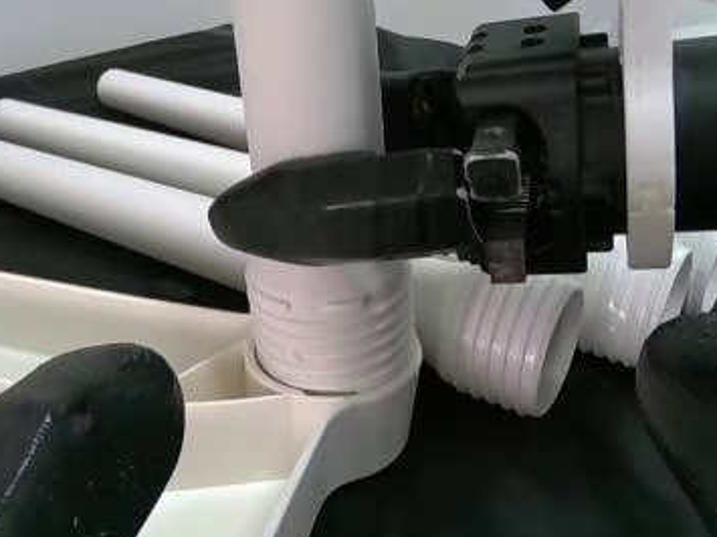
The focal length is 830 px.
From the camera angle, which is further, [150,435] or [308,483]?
[308,483]

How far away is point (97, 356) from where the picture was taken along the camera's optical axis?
91mm

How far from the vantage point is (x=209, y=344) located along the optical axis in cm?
26.8

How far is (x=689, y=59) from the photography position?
191 millimetres

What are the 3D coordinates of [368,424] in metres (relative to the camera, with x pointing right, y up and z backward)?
(0.003, -0.046, -0.244)

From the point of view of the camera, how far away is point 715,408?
85mm

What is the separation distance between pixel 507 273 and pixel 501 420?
0.318ft

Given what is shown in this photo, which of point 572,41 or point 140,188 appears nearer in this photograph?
point 572,41

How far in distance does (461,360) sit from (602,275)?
0.195 ft

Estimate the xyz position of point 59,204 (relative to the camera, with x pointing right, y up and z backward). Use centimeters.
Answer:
(-13.4, 2.9, -36.5)

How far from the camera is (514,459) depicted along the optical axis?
0.882 feet

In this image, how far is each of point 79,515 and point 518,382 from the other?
20.1 cm

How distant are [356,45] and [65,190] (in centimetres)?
20.3

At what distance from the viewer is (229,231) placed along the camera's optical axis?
0.217 m

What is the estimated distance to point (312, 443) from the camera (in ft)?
0.744

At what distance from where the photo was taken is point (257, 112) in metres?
0.216

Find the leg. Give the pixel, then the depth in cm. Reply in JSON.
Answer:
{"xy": [293, 51], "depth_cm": 20.5}

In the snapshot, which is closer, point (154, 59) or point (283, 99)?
point (283, 99)
